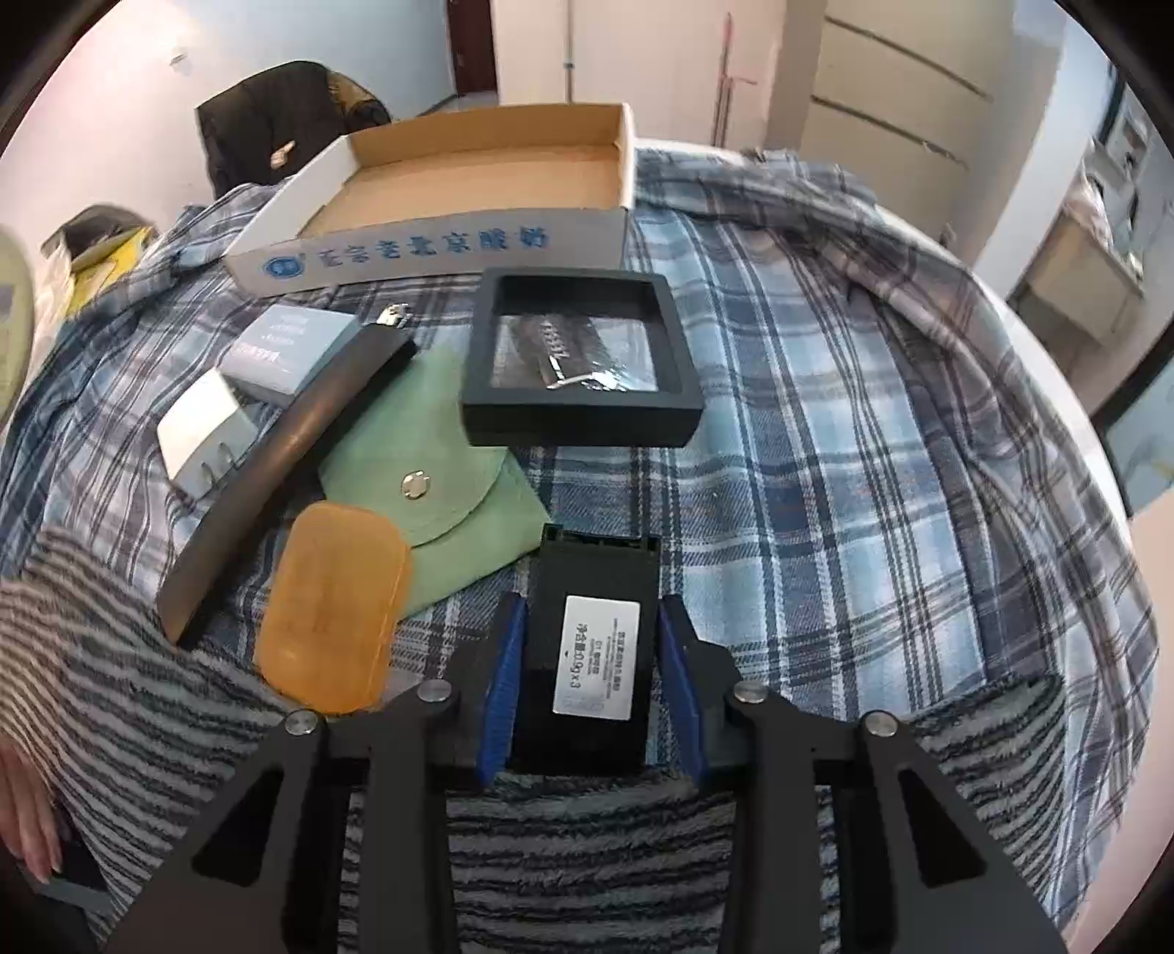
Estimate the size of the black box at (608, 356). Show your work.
Physical size: about 6.8 cm
Edges: (467, 356), (691, 357)
Apparent size = sqrt((691 - 467)^2 + (357 - 356)^2) = 224 px
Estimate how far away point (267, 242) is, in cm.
21.2
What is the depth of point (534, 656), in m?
0.108
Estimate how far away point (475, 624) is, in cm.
12.9
